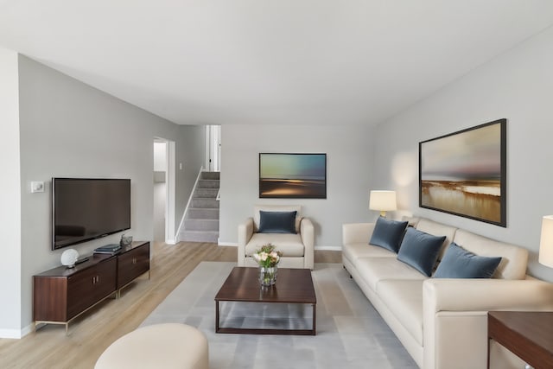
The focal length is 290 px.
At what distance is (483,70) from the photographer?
263cm

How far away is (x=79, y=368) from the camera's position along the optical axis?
2078mm

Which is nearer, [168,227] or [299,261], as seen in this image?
[299,261]

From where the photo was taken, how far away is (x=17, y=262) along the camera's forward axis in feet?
8.06

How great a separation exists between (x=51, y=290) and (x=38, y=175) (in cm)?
104

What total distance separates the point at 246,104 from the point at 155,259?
2.98m

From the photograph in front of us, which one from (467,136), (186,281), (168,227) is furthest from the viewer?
(168,227)

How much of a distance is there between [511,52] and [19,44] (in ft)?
12.9

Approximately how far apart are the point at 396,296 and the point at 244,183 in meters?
3.84

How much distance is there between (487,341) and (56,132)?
3894mm

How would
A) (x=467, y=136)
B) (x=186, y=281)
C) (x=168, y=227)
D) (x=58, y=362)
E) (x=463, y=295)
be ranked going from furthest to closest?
(x=168, y=227) → (x=186, y=281) → (x=467, y=136) → (x=58, y=362) → (x=463, y=295)

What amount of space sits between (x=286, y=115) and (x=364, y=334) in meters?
3.38

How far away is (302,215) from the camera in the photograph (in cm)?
560

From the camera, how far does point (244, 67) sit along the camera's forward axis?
2.73m

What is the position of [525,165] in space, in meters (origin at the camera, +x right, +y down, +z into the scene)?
(1.89, -0.14, 2.19)

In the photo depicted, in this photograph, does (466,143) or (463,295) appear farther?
(466,143)

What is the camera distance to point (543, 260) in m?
1.60

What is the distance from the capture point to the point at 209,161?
8.70 metres

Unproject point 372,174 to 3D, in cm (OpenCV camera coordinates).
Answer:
(190, -19, 570)

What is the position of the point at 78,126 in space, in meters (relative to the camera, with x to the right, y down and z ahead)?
(-2.15, -0.63, 3.13)

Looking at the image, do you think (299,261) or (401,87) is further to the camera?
(299,261)

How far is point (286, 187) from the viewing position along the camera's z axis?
222 inches

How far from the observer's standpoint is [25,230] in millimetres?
2504
